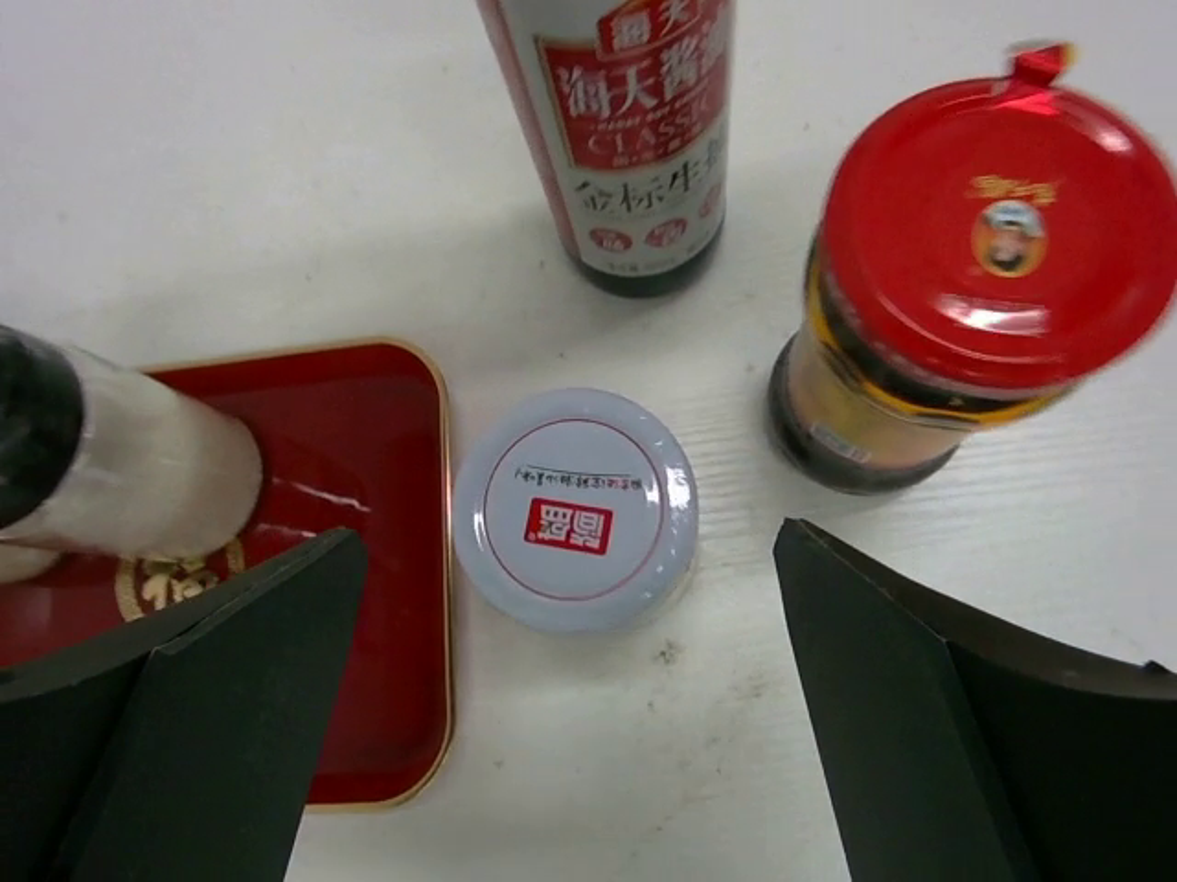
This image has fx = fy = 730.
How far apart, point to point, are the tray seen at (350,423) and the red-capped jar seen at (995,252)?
Approximately 23.4 cm.
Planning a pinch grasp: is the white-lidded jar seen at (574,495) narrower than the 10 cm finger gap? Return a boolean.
True
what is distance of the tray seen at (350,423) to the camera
Approximately 29.0 cm.
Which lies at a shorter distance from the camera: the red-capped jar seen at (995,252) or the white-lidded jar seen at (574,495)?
The red-capped jar.
